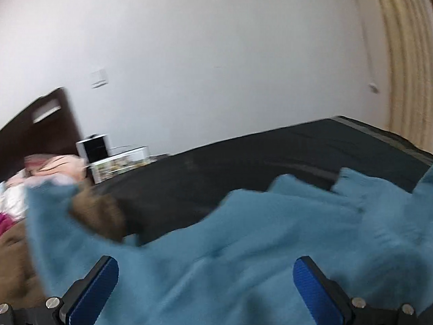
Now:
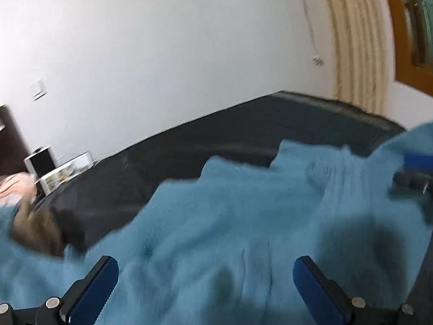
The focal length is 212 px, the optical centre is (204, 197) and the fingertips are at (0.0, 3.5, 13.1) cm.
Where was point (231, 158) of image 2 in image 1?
[299, 177]
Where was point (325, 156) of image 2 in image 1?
[380, 186]
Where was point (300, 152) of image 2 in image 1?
[359, 180]
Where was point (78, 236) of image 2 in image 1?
[142, 226]
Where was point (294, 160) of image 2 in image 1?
[355, 188]
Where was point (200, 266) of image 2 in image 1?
[268, 272]
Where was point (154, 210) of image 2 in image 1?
[226, 214]
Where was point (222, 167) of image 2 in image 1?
[292, 185]
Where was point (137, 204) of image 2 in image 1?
[204, 205]
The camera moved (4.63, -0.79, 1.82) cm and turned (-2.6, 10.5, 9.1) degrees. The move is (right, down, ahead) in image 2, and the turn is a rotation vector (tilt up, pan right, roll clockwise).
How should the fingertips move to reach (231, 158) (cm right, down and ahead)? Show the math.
Same point in image 1: (299, 177)
Lens distortion: too large to triangulate
Estimated depth ≈ 36.0 cm
Right of the camera ≈ 4.7 cm
Down from the camera ≈ -6.8 cm
From the fingertips = (right, down, depth) − fingertips = (4.7, -6.8, 36.0) − (0.0, 3.5, 13.1) = (4.7, -10.3, 22.9) cm
Would the fingertips close on that exact spot? no
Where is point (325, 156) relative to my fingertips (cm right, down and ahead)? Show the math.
Same point in image 1: (380, 186)
Lens distortion: too large to triangulate
Estimated depth ≈ 27.7 cm
Right of the camera ≈ 18.1 cm
Down from the camera ≈ -6.2 cm
From the fingertips = (right, down, depth) − fingertips = (18.1, -6.2, 27.7) − (0.0, 3.5, 13.1) = (18.1, -9.7, 14.6) cm
Would the fingertips close on that exact spot? no
